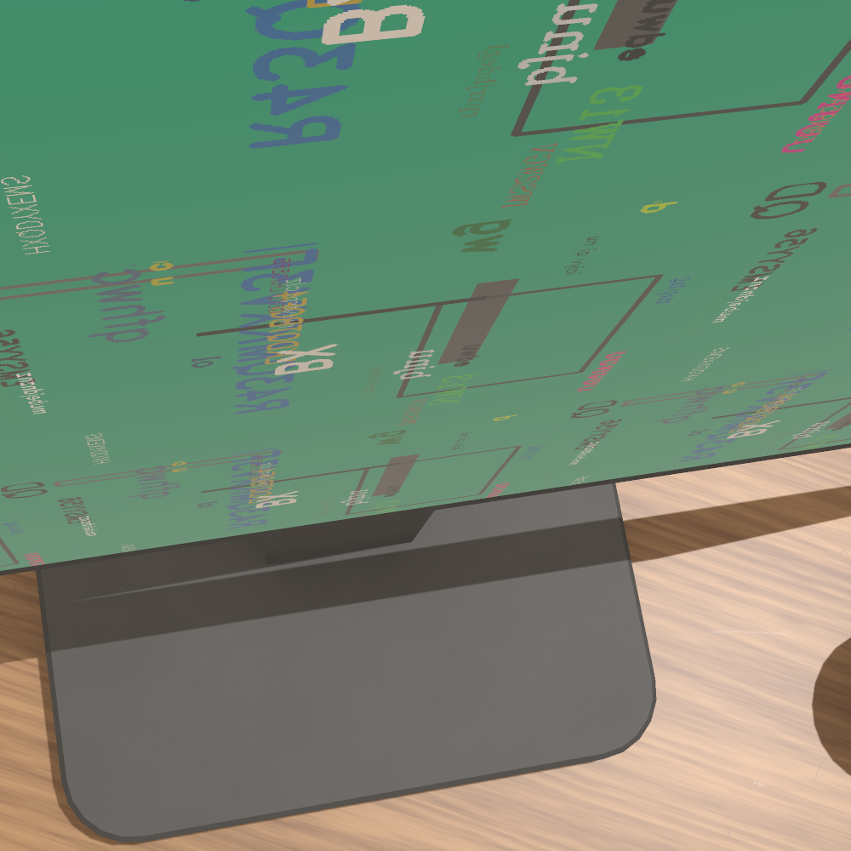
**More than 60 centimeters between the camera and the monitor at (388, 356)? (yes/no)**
no

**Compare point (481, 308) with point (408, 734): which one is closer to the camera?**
point (481, 308)

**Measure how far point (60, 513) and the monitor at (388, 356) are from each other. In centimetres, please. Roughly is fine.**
about 12 centimeters

